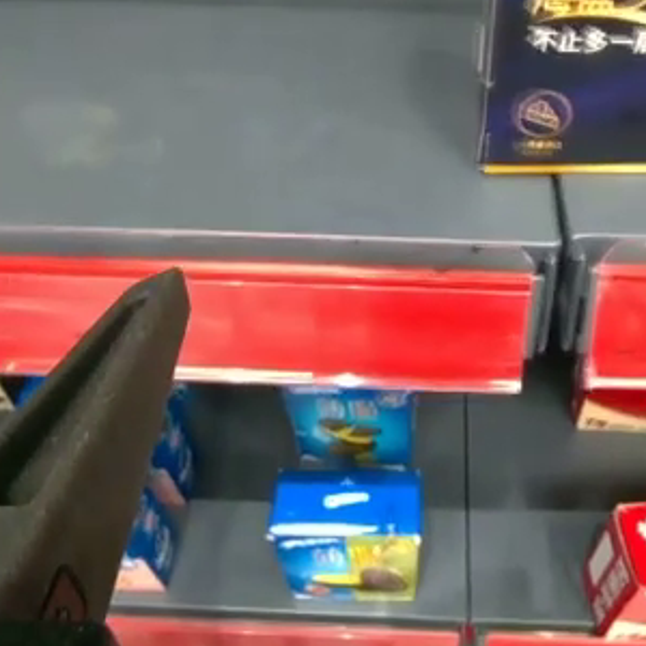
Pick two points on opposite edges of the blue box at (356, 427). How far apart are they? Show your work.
Physical size ≈ 9.6 cm
Endpoints: (293, 427), (412, 427)
Apparent size = 412 - 293 = 119 px
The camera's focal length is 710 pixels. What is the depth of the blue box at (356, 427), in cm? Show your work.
Distance = focal length × physical size / apparent size = 710 × 9.6 / 119 = 57.3 cm
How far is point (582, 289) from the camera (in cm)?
21.4
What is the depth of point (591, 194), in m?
0.224
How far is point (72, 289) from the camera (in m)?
0.216
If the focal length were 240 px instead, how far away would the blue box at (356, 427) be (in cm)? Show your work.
Distance = focal length × physical size / apparent size = 240 × 9.6 / 119 = 19.4 cm
